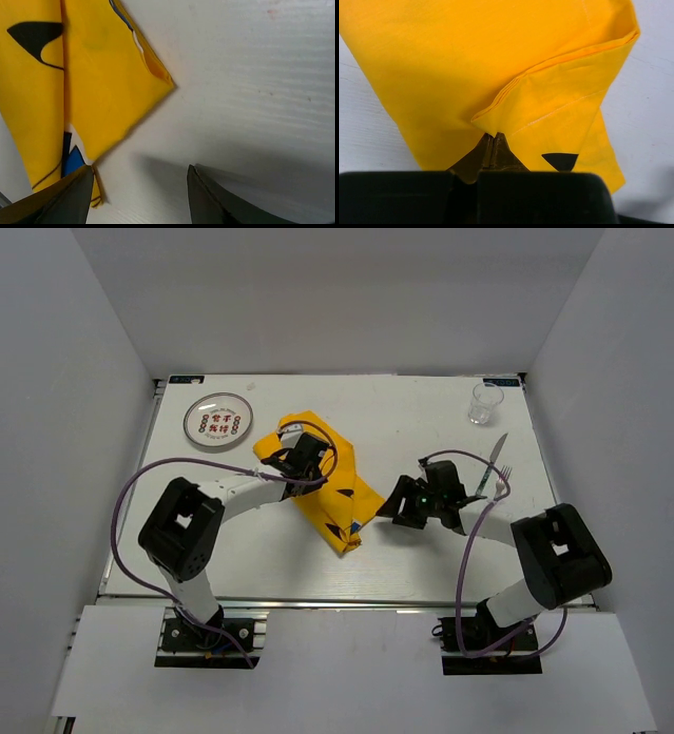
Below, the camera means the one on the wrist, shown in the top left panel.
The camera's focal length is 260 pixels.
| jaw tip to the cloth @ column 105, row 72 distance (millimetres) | 68 |
